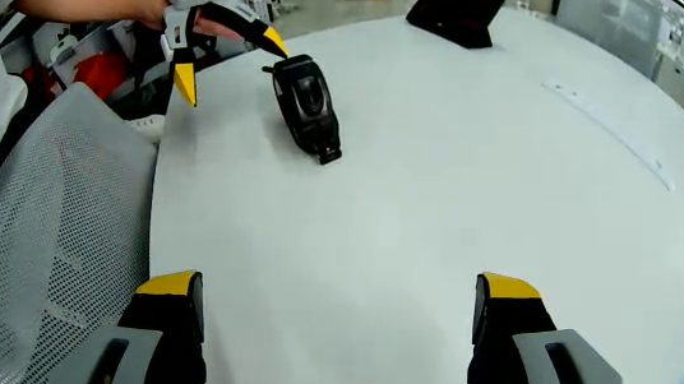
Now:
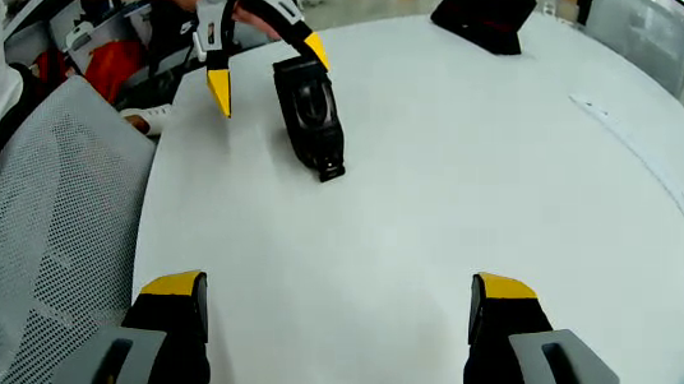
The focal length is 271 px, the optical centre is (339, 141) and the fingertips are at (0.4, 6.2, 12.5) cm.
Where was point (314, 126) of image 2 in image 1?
[312, 116]
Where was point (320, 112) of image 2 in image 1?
[318, 103]
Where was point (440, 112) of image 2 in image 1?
[422, 102]
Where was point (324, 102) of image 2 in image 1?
[321, 94]
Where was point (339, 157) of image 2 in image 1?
[335, 141]
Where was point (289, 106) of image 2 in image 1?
[287, 100]
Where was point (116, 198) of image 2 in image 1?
[124, 200]
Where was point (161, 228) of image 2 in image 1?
[171, 228]
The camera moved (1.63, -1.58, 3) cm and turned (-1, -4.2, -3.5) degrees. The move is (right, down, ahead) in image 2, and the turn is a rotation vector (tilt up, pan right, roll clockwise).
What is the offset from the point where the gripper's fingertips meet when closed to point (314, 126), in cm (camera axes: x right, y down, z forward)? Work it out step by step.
Match in image 1: (312, 116)
Lens distortion: small
Without the rotation = (312, 116) rotated by (1, 4.2, 3.5) degrees = (334, 110)
Parallax in x = 334 - 314 = 20 px
Pixels from centre = 334 - 339 = -5 px
Depth = (focal length * move right - pixels from centre * move ahead) / parallax = (271 * 1.63 - (-5) * 3) / 20 = (441.73 - (-15)) / 20 = 456.73 / 20 = 22.8 cm
Right of the camera = (x - centre x) * depth / focal length = (314 - 339) * 22.8 / 271 = -2.1 cm
Down from the camera = (y - centre y) * depth / focal length = (126 - 141) * 22.8 / 271 = -1.3 cm
From the fingertips = (right, down, depth) - fingertips = (-2.1, -1.3, 22.8) - (0.4, 6.2, 12.5) = (-2.5, -7.5, 10.3) cm
Between the fingers? no
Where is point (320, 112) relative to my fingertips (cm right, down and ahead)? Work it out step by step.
Match in image 1: (318, 103)
Lens distortion: small
Without the rotation = (318, 103) rotated by (1, 4.2, 3.5) degrees = (340, 98)
Parallax in x = 340 - 320 = 20 px
Pixels from centre = 340 - 339 = 1 px
Depth = (focal length * move right - pixels from centre * move ahead) / parallax = (271 * 1.63 - 1 * 3) / 20 = (441.73 - 3) / 20 = 438.73 / 20 = 21.9 cm
Right of the camera = (x - centre x) * depth / focal length = (320 - 339) * 21.9 / 271 = -1.5 cm
Down from the camera = (y - centre y) * depth / focal length = (112 - 141) * 21.9 / 271 = -2.3 cm
From the fingertips = (right, down, depth) - fingertips = (-1.5, -2.3, 21.9) - (0.4, 6.2, 12.5) = (-1.9, -8.5, 9.4) cm
Between the fingers? no
